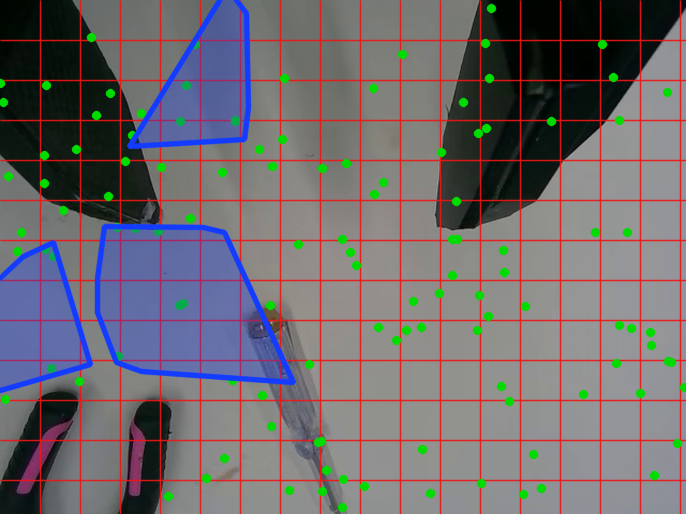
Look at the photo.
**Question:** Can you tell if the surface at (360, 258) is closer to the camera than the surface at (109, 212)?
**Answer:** No.

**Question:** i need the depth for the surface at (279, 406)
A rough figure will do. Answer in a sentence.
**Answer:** I'd say 179 mm.

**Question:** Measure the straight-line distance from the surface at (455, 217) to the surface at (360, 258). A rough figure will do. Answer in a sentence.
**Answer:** I'd say 82 mm.

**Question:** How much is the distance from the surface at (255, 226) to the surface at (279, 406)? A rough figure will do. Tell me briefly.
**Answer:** Approximately 79 mm.

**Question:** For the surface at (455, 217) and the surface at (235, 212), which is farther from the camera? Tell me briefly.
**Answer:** Farther: the surface at (235, 212)

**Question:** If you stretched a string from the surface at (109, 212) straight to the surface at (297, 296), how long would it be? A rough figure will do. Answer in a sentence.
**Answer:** The distance is about 93 mm.

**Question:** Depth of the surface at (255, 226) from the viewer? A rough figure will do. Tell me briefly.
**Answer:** Roughly 155 mm.

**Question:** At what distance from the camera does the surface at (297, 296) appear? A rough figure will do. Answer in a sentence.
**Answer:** I'd say 169 mm.

